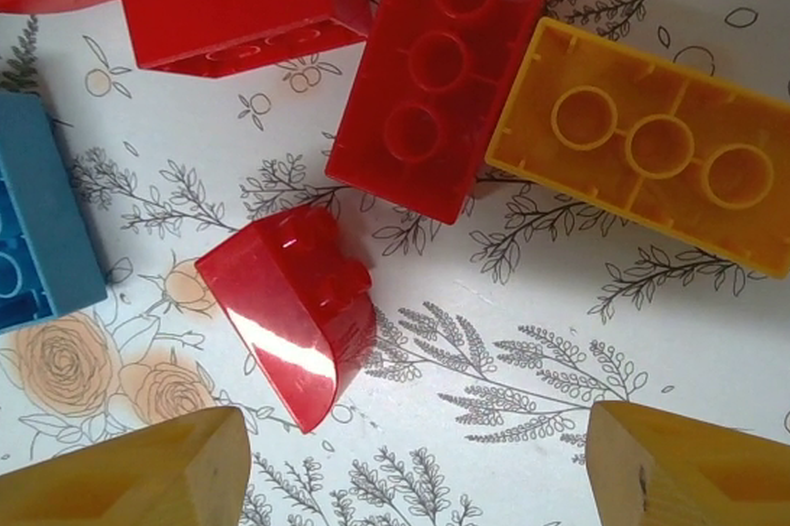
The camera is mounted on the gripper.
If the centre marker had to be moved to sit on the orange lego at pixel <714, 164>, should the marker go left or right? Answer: right
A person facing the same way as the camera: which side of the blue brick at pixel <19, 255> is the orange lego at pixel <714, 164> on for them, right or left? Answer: right
